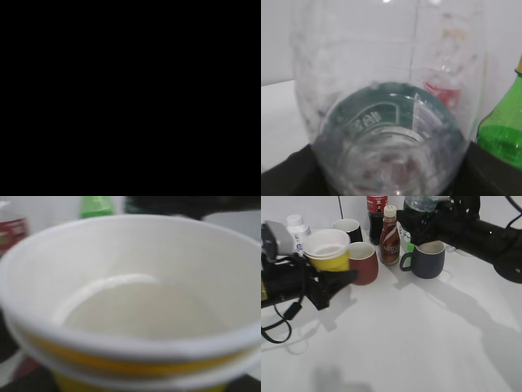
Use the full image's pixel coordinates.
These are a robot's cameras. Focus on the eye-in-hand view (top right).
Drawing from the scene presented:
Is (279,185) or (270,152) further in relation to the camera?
(270,152)

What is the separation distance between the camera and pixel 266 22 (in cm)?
37.0

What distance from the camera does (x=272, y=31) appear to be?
380 millimetres

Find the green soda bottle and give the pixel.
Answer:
(501,135)

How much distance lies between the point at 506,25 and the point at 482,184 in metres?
0.360

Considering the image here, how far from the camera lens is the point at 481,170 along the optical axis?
0.067m

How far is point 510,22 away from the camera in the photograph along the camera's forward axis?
1.126ft

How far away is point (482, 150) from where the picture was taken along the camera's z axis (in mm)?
81

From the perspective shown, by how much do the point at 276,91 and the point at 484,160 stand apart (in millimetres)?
515

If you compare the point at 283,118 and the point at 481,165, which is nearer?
the point at 481,165

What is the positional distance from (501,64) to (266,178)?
405 millimetres

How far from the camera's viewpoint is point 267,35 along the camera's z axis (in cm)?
38.3

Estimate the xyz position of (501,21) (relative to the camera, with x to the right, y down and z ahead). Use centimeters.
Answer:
(18.7, -11.9, 34.6)

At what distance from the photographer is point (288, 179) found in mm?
63

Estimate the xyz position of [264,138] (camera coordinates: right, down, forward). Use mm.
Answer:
(-234, 88, 370)

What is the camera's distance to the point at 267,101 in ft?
1.494

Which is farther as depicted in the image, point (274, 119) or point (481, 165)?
point (274, 119)

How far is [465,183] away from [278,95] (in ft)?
1.635
